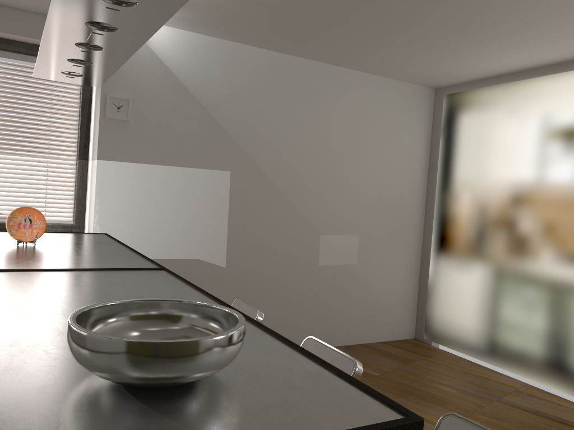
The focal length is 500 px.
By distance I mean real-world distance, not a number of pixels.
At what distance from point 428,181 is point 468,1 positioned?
258cm

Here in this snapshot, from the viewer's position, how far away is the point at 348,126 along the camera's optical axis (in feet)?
16.0

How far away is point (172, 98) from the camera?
402 centimetres

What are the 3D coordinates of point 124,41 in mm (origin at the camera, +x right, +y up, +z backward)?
(-589, 628, -1799)

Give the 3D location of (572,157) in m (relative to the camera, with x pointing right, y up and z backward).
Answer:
(2.31, 0.47, -4.04)

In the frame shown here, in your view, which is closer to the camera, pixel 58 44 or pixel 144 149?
pixel 58 44

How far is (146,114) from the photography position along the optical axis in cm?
393

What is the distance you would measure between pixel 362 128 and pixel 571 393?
292cm

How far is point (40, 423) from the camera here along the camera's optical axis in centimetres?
69

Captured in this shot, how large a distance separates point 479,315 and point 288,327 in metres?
1.83

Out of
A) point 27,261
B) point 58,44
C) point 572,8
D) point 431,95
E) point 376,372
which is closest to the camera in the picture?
point 58,44

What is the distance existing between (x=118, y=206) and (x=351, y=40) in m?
2.27

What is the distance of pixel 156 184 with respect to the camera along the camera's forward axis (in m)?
4.00

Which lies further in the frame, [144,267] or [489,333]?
[489,333]

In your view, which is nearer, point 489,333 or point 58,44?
point 58,44

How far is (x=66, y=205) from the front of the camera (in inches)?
157

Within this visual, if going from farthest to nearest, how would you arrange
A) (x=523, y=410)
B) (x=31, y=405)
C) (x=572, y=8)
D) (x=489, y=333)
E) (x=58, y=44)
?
(x=489, y=333)
(x=523, y=410)
(x=572, y=8)
(x=58, y=44)
(x=31, y=405)

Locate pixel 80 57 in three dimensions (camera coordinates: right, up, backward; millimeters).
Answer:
(-857, 655, -2063)

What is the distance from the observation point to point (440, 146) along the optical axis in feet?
17.3

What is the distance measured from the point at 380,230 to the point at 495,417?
2.13 metres

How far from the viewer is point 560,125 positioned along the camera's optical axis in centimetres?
413

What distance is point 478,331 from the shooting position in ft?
15.6

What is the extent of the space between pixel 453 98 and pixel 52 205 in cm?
395
